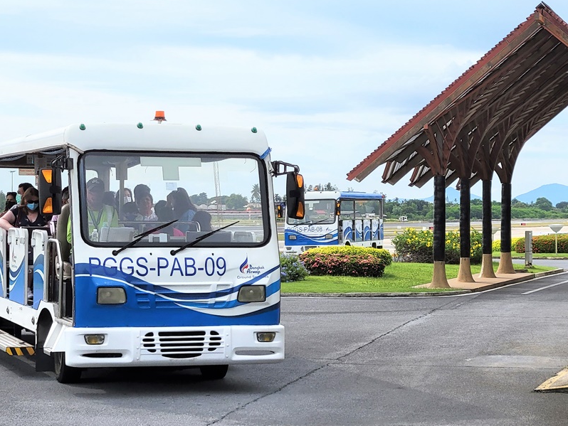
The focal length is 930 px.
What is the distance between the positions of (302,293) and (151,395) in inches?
499

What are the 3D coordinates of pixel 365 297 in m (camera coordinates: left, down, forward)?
(-1.91, 1.99, 21.76)

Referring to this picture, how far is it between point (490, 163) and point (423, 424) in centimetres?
2082

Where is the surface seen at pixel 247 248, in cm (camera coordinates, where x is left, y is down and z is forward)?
(40, 38, 1000)

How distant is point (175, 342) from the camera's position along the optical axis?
9563 millimetres

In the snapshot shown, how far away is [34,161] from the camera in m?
11.7

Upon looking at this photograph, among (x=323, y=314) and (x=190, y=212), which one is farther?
(x=323, y=314)

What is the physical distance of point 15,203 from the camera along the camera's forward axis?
41.1ft

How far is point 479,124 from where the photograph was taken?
25.2 m

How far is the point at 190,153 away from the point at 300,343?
462 cm

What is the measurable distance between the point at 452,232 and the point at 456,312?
19.6 metres

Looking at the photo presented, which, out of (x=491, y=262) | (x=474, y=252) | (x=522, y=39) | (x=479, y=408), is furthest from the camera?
(x=474, y=252)

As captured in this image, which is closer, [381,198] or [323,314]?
[323,314]

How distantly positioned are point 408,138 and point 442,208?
2.37 m

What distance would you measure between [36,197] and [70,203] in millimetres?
2520

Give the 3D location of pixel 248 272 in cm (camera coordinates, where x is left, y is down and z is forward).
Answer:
(38, 64, 990)

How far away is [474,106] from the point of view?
23.3 m

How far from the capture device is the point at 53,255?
10.3 metres

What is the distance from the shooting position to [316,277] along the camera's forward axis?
26665 millimetres

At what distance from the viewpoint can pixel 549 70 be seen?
80.1 feet

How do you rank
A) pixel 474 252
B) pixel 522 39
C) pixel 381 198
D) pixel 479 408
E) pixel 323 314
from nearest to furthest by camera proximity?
pixel 479 408 < pixel 323 314 < pixel 522 39 < pixel 474 252 < pixel 381 198

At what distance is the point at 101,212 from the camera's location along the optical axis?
31.9 feet

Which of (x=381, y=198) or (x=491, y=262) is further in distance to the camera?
(x=381, y=198)
